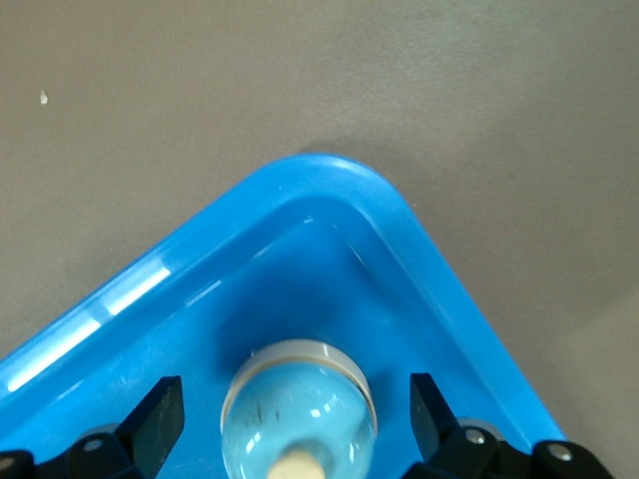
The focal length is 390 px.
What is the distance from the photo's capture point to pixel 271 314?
0.16 meters

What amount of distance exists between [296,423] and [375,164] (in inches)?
3.96

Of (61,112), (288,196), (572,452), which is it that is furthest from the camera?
(61,112)

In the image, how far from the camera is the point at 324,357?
5.90 inches

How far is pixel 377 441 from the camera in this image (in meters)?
0.17

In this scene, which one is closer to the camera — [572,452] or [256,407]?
[572,452]

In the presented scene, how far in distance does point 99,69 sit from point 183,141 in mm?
41

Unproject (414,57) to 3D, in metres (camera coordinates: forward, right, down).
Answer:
(0.150, 0.036, -0.072)

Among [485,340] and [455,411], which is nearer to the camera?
[485,340]

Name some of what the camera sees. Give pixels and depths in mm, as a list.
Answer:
- blue bell (299, 419): 131 mm

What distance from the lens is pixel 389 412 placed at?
165 millimetres

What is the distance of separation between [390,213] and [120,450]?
103 mm

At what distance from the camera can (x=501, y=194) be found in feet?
0.52

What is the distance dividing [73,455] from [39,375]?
46 mm

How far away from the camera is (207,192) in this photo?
155mm

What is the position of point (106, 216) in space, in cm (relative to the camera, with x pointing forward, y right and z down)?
(15.5, -8.7, -1.0)

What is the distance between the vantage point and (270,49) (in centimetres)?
14.8

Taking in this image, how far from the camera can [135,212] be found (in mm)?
155
